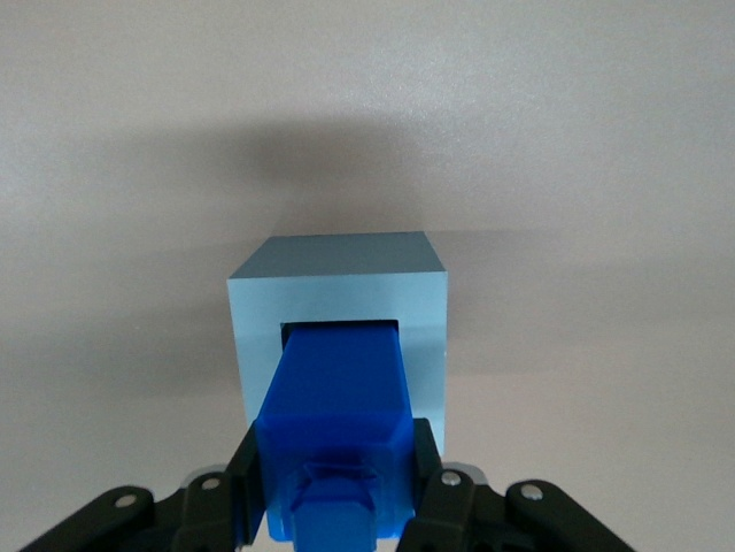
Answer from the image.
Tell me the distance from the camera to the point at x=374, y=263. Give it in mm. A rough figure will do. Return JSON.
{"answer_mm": 196}

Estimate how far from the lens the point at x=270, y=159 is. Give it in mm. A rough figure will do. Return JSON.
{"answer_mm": 244}

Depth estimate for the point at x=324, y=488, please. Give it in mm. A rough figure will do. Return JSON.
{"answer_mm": 119}

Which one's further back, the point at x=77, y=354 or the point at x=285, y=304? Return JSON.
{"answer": "point at x=77, y=354"}

